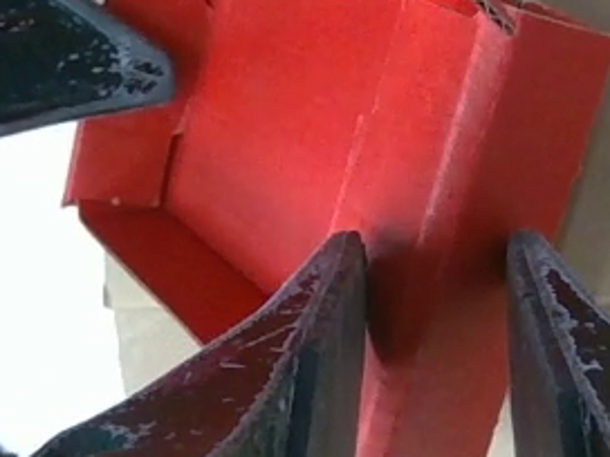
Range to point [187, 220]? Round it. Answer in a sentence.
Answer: The depth is 24 cm.
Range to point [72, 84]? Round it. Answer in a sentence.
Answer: The depth is 23 cm.
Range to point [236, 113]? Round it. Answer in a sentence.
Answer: The depth is 23 cm.
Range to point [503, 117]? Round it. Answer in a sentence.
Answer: The depth is 14 cm.
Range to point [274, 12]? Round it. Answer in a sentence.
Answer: The depth is 21 cm.
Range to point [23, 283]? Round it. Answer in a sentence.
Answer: The depth is 32 cm.
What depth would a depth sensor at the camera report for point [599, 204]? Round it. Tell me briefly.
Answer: Looks like 17 cm.
